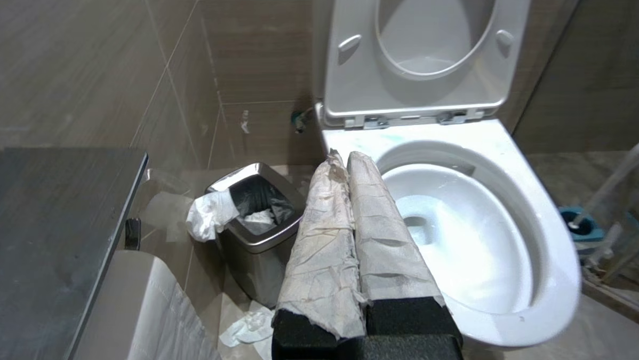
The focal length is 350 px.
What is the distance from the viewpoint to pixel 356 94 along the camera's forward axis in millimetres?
703

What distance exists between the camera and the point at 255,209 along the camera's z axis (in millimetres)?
915

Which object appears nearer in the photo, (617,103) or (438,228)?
(438,228)

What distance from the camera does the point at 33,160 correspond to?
241 millimetres

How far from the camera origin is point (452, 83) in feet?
2.341

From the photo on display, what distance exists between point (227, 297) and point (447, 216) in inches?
23.88

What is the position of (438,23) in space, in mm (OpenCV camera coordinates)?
(234, -307, 687)

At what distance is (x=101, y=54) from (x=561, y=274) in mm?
680

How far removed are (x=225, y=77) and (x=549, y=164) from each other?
114.6 centimetres

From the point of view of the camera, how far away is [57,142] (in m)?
0.307

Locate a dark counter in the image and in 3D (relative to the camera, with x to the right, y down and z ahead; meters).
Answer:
(49, 245), at (-0.154, 0.037, 0.192)

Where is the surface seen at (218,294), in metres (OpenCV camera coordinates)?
(-0.261, 0.298, 0.889)

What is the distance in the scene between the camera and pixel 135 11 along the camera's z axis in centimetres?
48.9

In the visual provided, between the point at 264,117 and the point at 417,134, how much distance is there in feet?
1.882

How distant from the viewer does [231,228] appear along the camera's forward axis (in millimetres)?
719

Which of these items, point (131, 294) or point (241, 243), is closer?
point (131, 294)

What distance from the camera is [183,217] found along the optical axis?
670mm

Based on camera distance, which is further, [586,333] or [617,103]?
[617,103]
